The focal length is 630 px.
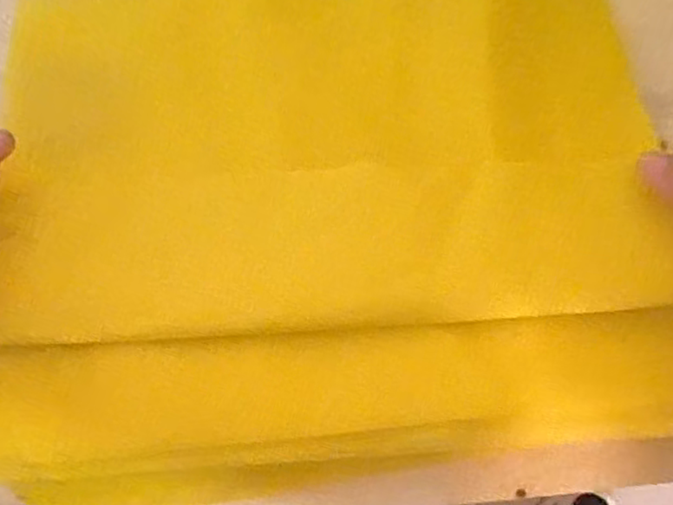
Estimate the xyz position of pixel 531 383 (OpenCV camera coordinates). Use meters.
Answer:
(0.101, 0.069, 0.319)

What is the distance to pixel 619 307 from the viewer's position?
0.318 meters

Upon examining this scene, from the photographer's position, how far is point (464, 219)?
34.1 centimetres

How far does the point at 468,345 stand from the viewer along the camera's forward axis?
1.070ft

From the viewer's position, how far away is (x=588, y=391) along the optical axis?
1.032 feet

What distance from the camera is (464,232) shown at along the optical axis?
0.339 metres

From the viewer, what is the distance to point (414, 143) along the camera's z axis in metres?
0.356

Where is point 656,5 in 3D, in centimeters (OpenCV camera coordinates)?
(23.9, -18.0, 49.6)

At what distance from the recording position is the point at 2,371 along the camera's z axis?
0.319 m

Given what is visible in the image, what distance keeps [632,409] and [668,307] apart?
5.5 cm

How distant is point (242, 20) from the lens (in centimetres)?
38.3

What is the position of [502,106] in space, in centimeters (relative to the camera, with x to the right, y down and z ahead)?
(9.4, -7.9, 36.9)

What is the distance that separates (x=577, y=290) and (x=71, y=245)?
0.261 meters

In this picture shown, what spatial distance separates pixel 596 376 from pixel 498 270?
7.4 cm

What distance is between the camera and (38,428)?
320 mm

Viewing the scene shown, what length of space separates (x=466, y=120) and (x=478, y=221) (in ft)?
0.199

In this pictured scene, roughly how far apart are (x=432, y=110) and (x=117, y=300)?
0.200 m

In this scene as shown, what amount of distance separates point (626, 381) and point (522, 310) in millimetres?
64
